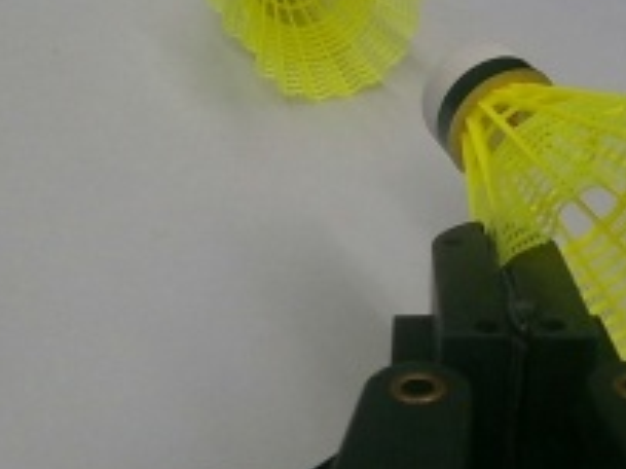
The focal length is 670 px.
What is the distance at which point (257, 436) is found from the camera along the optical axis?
164mm

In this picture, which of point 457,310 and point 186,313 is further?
point 186,313

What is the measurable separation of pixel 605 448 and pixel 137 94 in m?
0.212

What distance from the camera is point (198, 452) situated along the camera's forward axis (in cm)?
16.2

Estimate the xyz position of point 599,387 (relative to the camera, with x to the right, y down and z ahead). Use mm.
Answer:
(30, 16, 67)

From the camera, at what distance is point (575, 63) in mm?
271

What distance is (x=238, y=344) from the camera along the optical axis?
0.592 feet

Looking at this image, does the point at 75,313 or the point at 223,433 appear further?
the point at 75,313

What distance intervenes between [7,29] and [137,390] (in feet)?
0.520

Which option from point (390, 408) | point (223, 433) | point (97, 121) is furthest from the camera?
point (97, 121)

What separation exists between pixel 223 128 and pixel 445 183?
0.077 metres

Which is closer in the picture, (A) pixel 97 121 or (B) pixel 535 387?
(B) pixel 535 387

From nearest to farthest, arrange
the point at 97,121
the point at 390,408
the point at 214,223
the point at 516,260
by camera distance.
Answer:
1. the point at 390,408
2. the point at 516,260
3. the point at 214,223
4. the point at 97,121

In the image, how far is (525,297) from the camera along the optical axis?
83mm

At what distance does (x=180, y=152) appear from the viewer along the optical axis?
0.225m

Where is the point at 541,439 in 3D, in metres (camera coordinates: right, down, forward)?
(0.027, 0.024, 0.075)

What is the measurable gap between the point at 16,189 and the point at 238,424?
10.1 centimetres

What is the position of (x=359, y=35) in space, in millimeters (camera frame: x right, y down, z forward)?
(18, -75, 255)

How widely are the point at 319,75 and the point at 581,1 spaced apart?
0.149 m

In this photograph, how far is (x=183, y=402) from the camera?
0.558 ft

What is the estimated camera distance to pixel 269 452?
0.531ft

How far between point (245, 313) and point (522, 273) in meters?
0.108

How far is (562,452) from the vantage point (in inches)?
2.95
